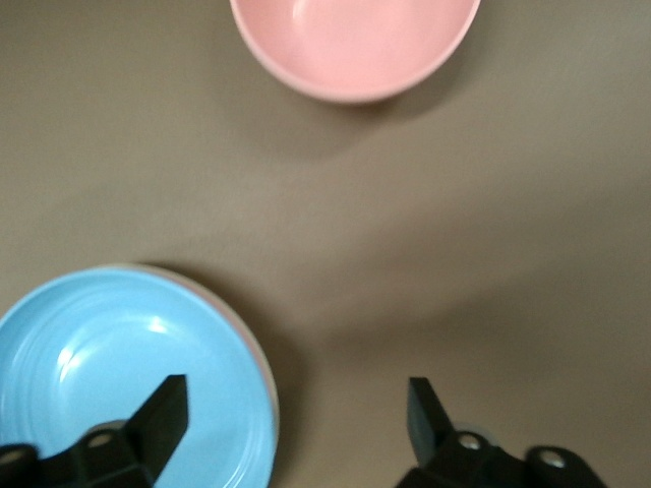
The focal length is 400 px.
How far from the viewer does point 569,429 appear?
26.6cm

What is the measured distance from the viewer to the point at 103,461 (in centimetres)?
9.9

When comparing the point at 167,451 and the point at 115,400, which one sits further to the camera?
the point at 115,400

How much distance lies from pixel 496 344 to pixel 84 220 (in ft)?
0.992

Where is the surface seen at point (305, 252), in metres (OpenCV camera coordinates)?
(-0.015, 0.005, 0.271)

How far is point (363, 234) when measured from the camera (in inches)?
10.55

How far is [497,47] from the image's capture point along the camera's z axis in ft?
0.839

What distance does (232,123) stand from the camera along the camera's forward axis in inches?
10.59

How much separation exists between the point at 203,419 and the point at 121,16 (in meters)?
0.285

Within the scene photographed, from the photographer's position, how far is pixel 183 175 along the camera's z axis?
0.274 m

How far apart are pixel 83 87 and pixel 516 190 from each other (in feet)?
1.009

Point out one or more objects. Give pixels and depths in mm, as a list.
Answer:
- blue plate [121,376]: 272 mm

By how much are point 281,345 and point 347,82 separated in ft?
0.586

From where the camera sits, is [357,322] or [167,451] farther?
[357,322]

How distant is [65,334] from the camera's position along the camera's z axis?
10.38 inches

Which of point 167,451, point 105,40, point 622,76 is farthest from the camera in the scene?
point 105,40

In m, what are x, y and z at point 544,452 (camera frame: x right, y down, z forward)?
(0.056, 0.053, 0.100)

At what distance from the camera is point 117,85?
27.4cm
